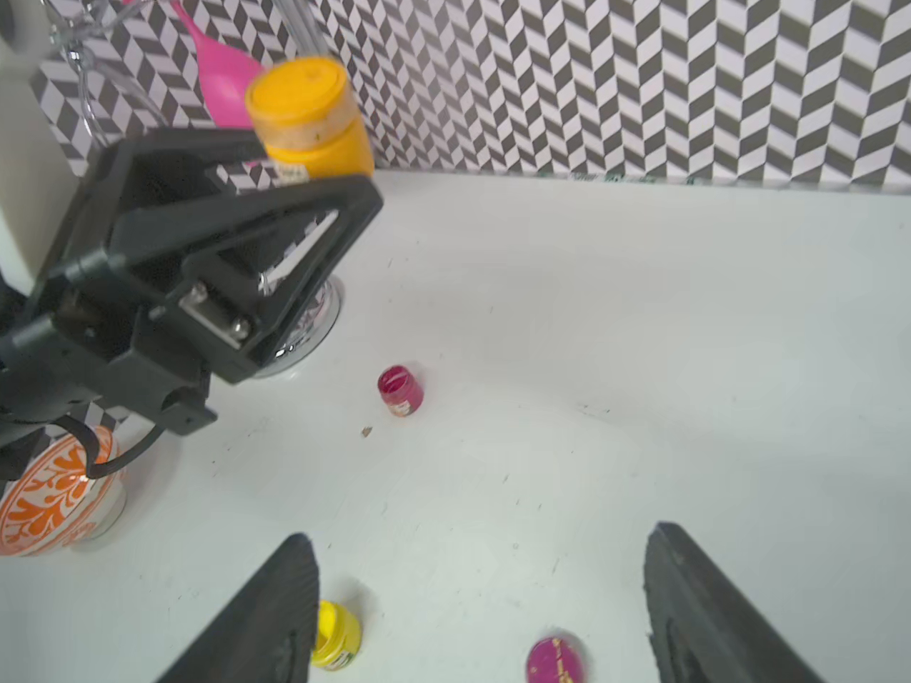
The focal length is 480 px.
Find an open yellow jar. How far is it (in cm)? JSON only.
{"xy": [335, 631], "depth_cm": 30.2}
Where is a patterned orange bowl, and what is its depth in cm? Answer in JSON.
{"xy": [56, 501], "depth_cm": 44.8}
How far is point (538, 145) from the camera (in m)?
0.620
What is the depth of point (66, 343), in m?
0.140
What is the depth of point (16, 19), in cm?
13.1
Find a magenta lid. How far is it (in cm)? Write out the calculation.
Location: (554, 661)
Endpoints: (526, 662), (583, 662)
Span in the image = 583 - 526 = 57 px
Actual span ≈ 3.2 cm
Distance = focal length · actual span / span in the image = 480 · 3.2 / 57 = 26.9 cm
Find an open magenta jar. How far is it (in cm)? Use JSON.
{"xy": [399, 390], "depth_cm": 41.4}
